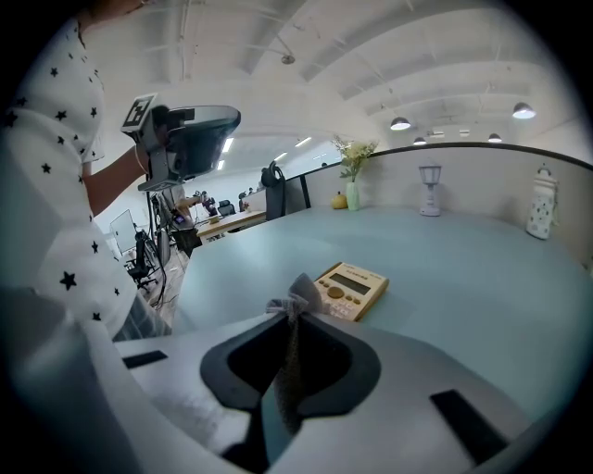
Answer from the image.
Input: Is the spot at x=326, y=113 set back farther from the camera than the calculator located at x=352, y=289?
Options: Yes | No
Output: Yes
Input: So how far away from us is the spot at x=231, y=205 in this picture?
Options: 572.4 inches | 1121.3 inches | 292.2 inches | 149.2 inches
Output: 149.2 inches
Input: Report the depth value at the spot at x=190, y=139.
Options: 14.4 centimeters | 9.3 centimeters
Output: 14.4 centimeters
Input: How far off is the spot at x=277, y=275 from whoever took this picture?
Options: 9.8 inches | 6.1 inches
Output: 9.8 inches
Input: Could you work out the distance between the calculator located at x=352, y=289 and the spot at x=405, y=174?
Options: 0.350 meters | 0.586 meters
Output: 0.586 meters
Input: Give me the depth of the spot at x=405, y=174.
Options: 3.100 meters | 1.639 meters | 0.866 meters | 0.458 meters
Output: 0.458 meters
